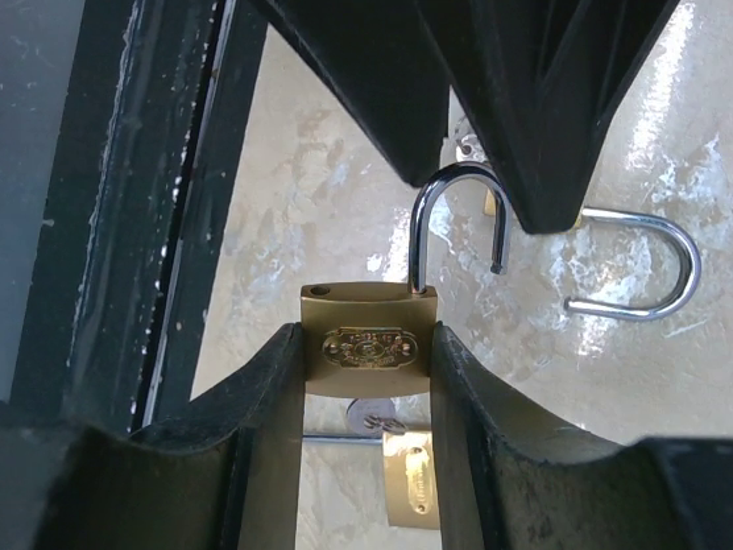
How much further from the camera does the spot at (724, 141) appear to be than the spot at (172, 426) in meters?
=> 0.176 metres
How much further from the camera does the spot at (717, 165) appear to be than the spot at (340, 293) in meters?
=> 0.114 metres
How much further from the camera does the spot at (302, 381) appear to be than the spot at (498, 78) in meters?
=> 0.039 metres
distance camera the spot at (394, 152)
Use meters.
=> 0.150 metres
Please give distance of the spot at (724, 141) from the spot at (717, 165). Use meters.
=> 0.012 metres
